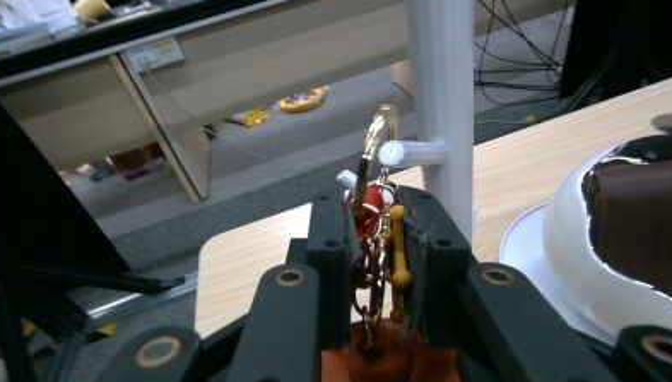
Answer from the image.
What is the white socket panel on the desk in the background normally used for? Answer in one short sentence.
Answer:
It is used to plug in electrical devices for power.
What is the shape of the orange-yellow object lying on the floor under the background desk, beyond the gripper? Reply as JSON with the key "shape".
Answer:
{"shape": "round"}
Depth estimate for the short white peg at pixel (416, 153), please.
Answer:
around 0.101 m
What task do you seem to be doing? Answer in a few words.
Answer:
Hanging a keychain on a peg
